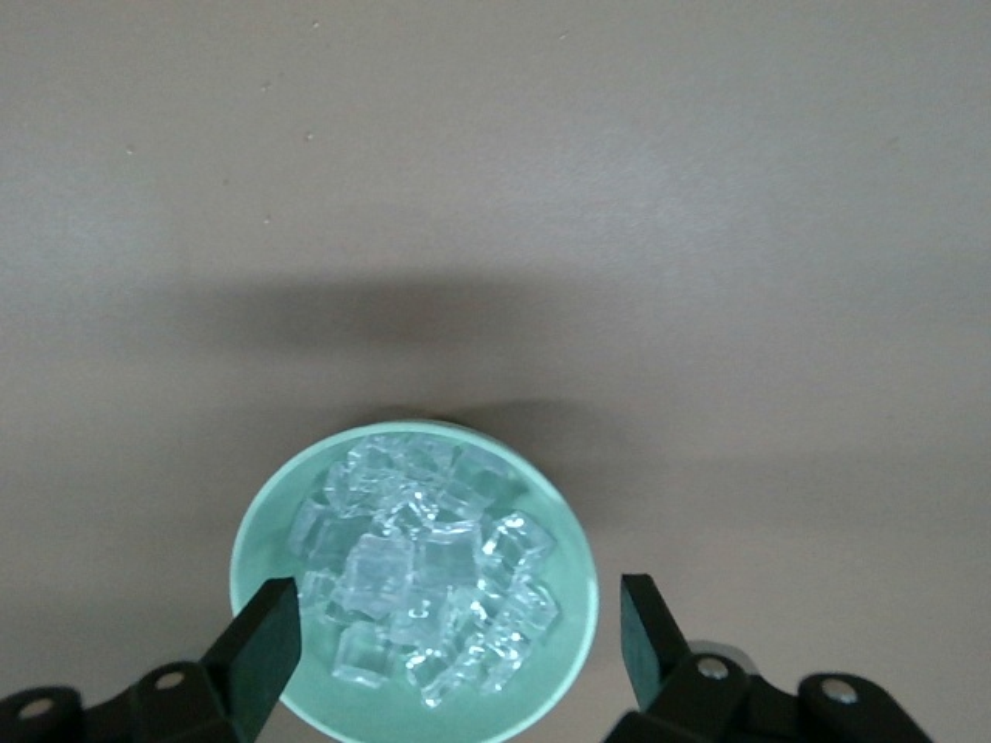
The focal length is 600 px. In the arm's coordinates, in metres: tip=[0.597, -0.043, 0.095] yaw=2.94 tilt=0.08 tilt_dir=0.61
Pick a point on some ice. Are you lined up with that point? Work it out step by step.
Ice: pixel (363, 657)
Spot straight below the gripper: (481, 484)
Offset right in the image ≈ -0.050 m
Offset up in the image ≈ -0.074 m
Image right, in the arm's axes = (cos(yaw), sin(yaw)) = (cos(2.94), sin(2.94)) = (-0.980, 0.200)
Image up, in the arm's axes = (-sin(yaw), cos(yaw)) = (-0.200, -0.980)
Move = offset right * image right + offset up * image up = -0.050 * (-0.980, 0.200) + (-0.074) * (-0.200, -0.980) = (0.064, 0.063) m
Goal = tip + move = (0.597, -0.043) + (0.064, 0.063) = (0.661, 0.020) m
Length of the move = sqrt(0.064^2 + 0.063^2) = 0.090 m
Lined up (within 0.02 m)? 0.090 >= 0.02, so no
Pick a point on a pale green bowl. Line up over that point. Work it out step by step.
Pale green bowl: pixel (352, 712)
Spot straight below the gripper: (481, 484)
Offset right in the image ≈ -0.052 m
Offset up in the image ≈ -0.089 m
Image right, in the arm's axes = (cos(yaw), sin(yaw)) = (cos(2.94), sin(2.94)) = (-0.980, 0.200)
Image up, in the arm's axes = (-sin(yaw), cos(yaw)) = (-0.200, -0.980)
Move = offset right * image right + offset up * image up = -0.052 * (-0.980, 0.200) + (-0.089) * (-0.200, -0.980) = (0.069, 0.077) m
Goal = tip + move = (0.597, -0.043) + (0.069, 0.077) = (0.666, 0.034) m
Length of the move = sqrt(0.069^2 + 0.077^2) = 0.103 m
Already lined up (within 0.02 m)? 0.103 >= 0.02, so no
